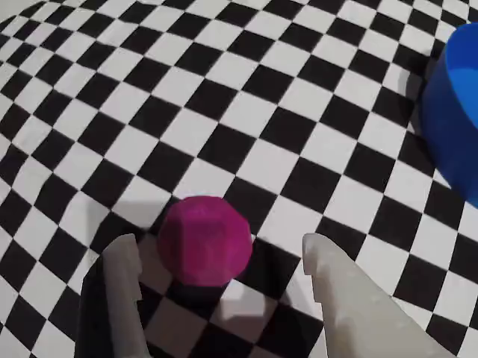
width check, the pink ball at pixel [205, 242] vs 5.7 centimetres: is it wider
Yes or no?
No
